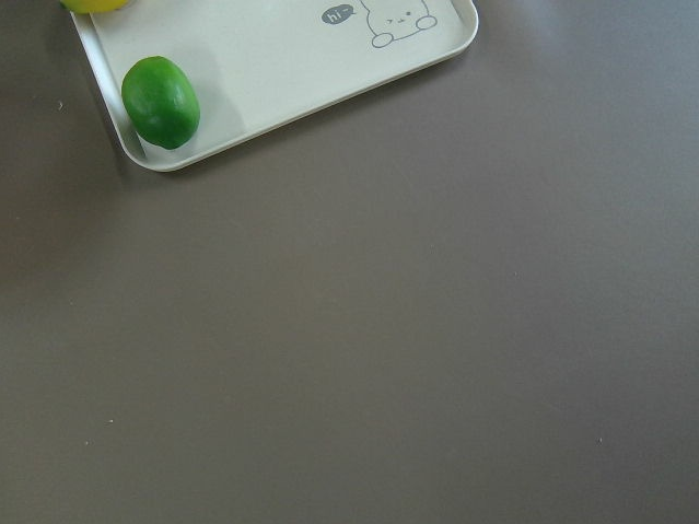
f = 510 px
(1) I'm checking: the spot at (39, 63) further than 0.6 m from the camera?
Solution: No
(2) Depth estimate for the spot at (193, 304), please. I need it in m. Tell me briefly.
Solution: The depth of the spot at (193, 304) is 0.382 m.
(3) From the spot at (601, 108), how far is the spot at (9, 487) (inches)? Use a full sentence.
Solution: The actual distance between the spot at (601, 108) and the spot at (9, 487) is close to 21.1 in.
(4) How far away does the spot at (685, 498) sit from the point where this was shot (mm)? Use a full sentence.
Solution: Seen from the camera, the spot at (685, 498) lies at a depth of 360 mm.
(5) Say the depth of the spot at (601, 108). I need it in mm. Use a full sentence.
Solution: Along the camera's viewing axis, the spot at (601, 108) is 422 mm out.
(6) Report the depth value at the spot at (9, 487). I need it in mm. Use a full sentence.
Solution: Measured from the camera, the spot at (9, 487) is 353 mm away.
